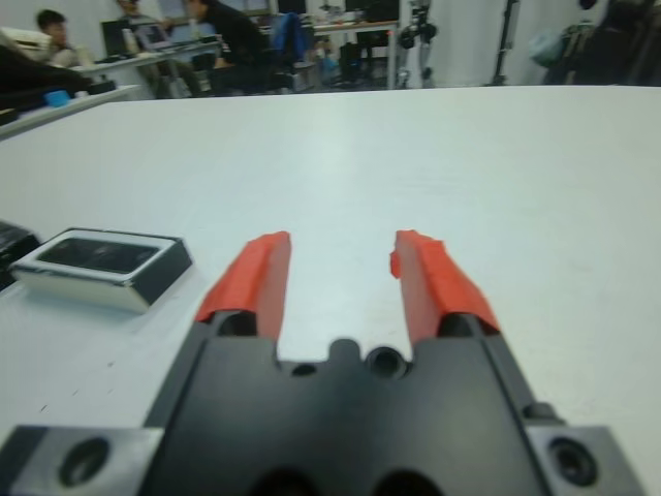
The physical length of the box near x=62, y=283 comes to roughly eleven centimetres.
The z-distance from the camera to the box near x=62, y=283 is nineteen centimetres.
